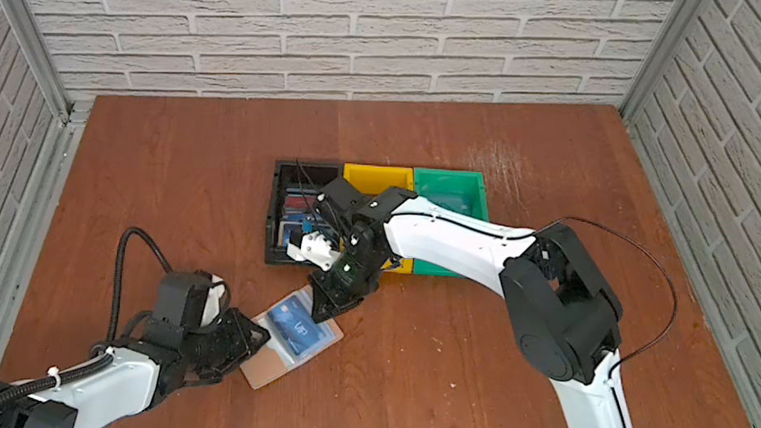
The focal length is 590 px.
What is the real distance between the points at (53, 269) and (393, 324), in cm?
57.2
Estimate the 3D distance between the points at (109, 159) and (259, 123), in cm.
30.3
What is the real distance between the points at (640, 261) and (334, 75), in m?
0.663
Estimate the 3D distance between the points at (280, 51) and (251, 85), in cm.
11.2
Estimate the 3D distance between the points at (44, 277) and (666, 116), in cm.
119.4
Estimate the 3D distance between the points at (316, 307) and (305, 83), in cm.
51.7
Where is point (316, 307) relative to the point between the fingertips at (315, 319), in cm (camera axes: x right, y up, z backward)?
0.1, 2.2, 1.7
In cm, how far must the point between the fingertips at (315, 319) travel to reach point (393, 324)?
12.8
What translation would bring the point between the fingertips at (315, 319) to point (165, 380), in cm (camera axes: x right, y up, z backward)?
-16.6, -0.5, 25.1
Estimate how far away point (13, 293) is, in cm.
98.7
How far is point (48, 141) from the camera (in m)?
1.228
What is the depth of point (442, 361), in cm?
90.9
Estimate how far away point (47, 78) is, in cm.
117.7
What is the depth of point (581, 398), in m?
0.592
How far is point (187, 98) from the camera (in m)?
1.258
